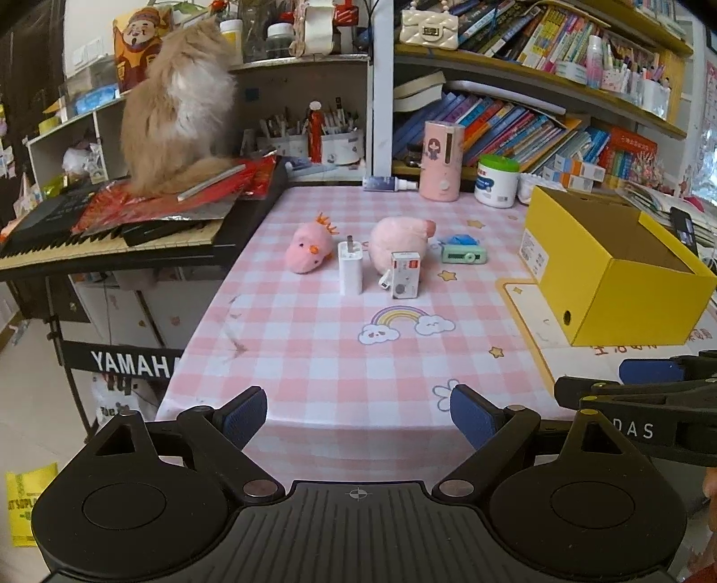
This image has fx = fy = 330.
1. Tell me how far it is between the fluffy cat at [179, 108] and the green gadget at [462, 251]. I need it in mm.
599 millimetres.
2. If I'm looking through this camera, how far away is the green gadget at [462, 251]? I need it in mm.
457 millimetres.
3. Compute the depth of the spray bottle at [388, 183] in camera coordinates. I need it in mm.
691 millimetres.
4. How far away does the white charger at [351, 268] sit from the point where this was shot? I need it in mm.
381 millimetres.
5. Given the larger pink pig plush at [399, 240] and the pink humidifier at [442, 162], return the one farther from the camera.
The pink humidifier.
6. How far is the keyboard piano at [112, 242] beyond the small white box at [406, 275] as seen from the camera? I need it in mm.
135 millimetres.
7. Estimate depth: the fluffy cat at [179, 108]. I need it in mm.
509 millimetres.
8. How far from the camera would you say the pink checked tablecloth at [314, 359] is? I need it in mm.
324 millimetres.
